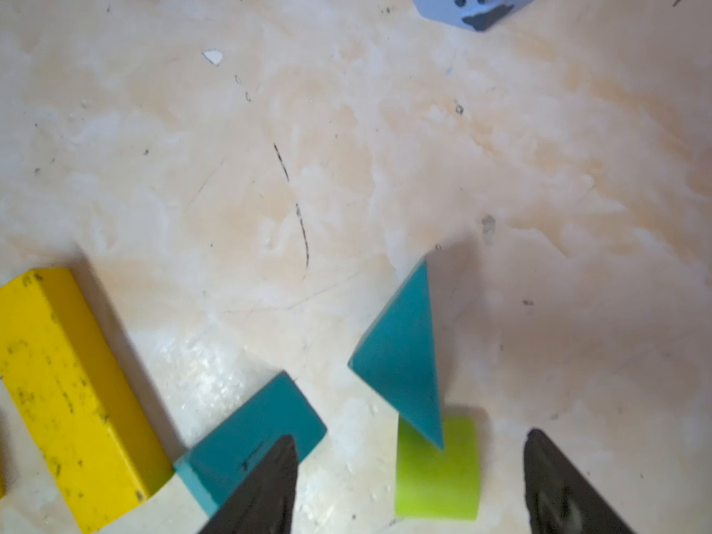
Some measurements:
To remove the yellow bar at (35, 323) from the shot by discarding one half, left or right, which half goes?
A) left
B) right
A

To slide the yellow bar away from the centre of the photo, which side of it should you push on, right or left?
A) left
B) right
B

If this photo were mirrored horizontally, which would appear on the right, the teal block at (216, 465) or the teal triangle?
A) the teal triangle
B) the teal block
B

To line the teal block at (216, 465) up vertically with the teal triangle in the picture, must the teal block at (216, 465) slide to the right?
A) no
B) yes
B

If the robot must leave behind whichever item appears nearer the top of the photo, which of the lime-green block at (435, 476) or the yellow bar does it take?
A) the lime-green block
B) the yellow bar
A

